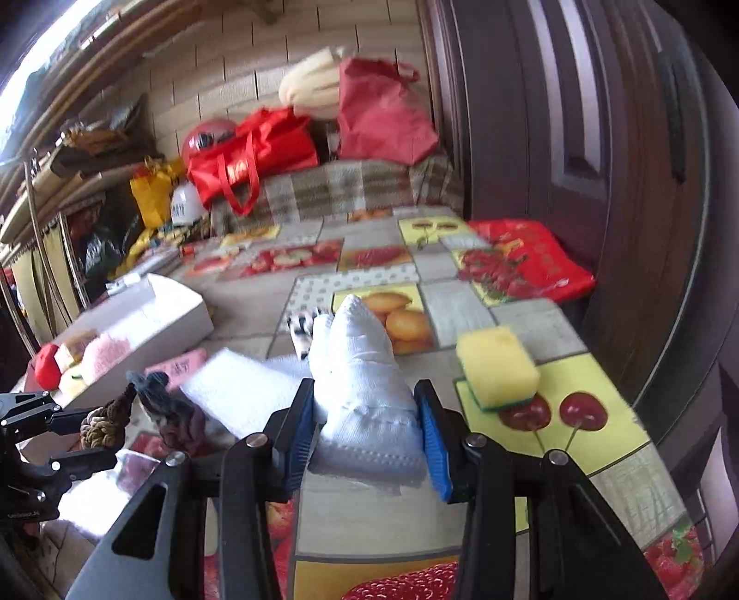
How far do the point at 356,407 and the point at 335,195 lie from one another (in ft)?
2.360

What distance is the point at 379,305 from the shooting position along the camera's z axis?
30.4cm

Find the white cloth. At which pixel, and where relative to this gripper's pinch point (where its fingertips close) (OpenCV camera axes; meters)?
(364, 383), offset (-0.002, -0.011, -0.028)

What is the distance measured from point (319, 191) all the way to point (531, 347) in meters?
0.675

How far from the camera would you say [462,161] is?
0.684 meters

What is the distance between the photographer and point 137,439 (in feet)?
0.549

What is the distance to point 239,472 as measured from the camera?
0.061 meters

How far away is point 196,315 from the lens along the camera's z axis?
0.893 ft

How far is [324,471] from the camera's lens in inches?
3.52

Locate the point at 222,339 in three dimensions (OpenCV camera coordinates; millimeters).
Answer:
(-158, 28, 286)

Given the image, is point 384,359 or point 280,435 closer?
point 280,435

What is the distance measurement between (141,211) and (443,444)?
1221mm

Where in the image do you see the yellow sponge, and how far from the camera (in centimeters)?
(496, 364), 17.0 centimeters

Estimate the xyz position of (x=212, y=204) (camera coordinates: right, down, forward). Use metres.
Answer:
(-0.473, -0.336, 0.740)

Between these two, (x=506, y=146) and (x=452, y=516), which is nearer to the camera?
(x=452, y=516)

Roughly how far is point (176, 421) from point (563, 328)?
31.9 cm

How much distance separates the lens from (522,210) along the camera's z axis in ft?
2.236

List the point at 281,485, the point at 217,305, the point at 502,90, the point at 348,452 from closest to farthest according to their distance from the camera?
the point at 281,485, the point at 348,452, the point at 217,305, the point at 502,90

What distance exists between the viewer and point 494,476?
6.0 cm
